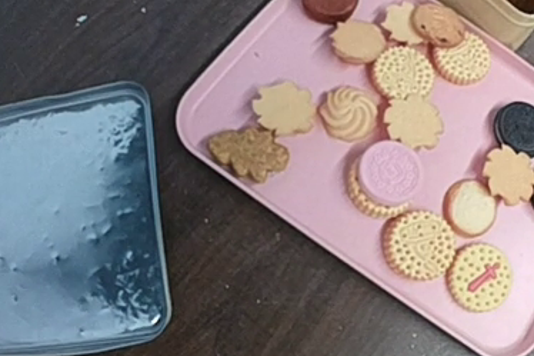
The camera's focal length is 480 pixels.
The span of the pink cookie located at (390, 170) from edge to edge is 4.3 cm.
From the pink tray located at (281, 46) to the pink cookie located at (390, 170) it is 13.0 cm.
